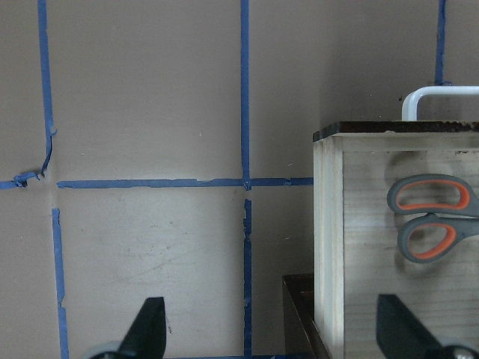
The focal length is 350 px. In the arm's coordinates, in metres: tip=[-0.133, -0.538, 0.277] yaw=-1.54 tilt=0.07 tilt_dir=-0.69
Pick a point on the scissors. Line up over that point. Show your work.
Scissors: pixel (459, 228)
Going straight down, the gripper lands at: (242, 212)
Offset right in the picture ≈ 0.203 m
Offset up in the picture ≈ -0.002 m
Picture right, in the arm's axes = (cos(yaw), sin(yaw)) = (cos(-1.54), sin(-1.54)) = (0.031, -1.000)
Picture up, in the arm's axes = (-sin(yaw), cos(yaw)) = (1.000, 0.031)
Move = offset right · picture right + offset up · picture up = 0.203 · (0.031, -1.000) + (-0.002) · (1.000, 0.031) = (0.004, -0.203) m
Target = tip + move = (-0.133, -0.538) + (0.004, -0.203) = (-0.129, -0.741) m
Length of the move = √(0.004² + (-0.203)²) = 0.203 m
Lined up before moving (within 0.02 m)? 0.203 ≥ 0.02, so no
